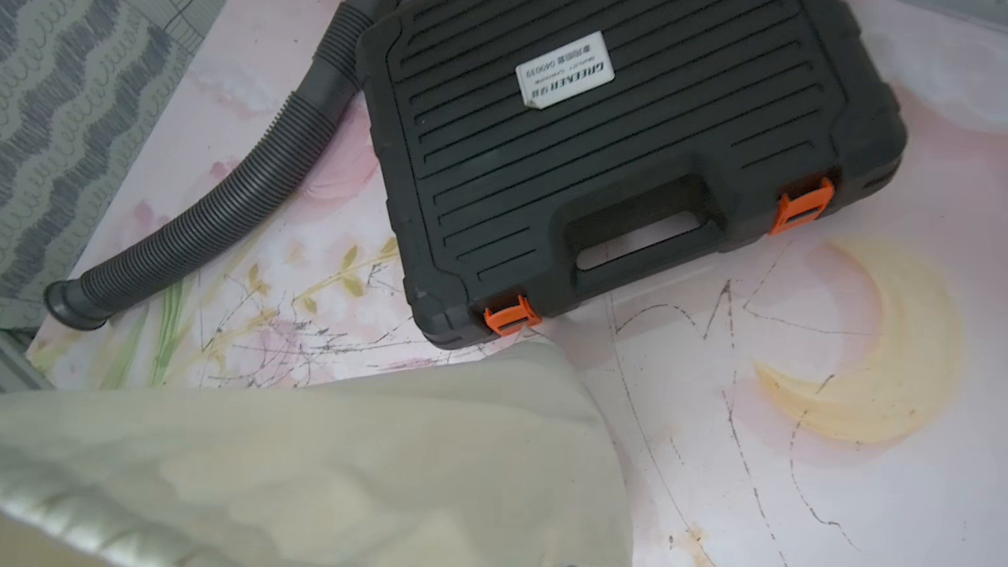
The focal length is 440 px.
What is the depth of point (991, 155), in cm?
34.3
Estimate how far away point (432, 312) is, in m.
0.333
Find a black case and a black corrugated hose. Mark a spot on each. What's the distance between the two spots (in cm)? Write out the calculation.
Black case: at (747, 109), depth ≈ 30.6 cm
Black corrugated hose: at (264, 180), depth ≈ 43.4 cm
Offset in the image plane ≈ 42.0 cm
Depth offset = 43.4 - 30.6 = 12.8 cm
Total distance = √(offset in the image plane² + depth offset²) = √(42.0² + 12.8²) = 43.9 cm
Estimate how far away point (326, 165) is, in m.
0.467
